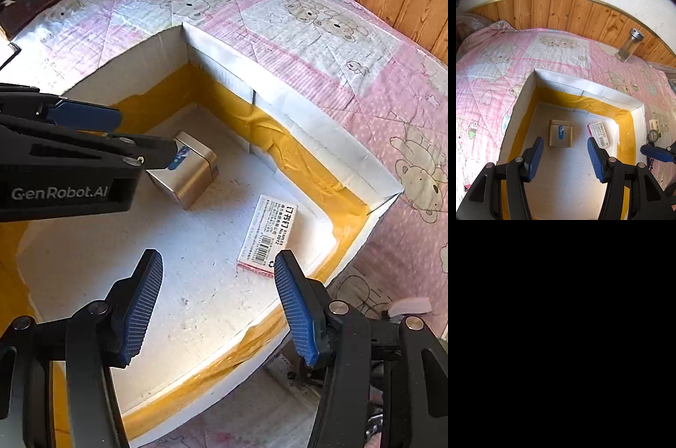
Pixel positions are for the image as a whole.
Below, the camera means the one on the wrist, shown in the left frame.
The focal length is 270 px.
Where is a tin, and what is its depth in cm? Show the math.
Location: (191, 174)
Opposite edges: (168, 194), (204, 144)
Size in the image = sqrt((204 - 168)**2 + (194 - 144)**2) = 62 px
Physical size ~ 5.8 cm
Depth = focal length * physical size / size in the image = 270 * 5.8 / 62 = 25.3 cm
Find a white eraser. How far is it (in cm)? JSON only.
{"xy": [408, 305], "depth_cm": 20.9}
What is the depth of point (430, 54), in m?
0.37
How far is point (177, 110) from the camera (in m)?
0.31
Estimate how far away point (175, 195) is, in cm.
24.4
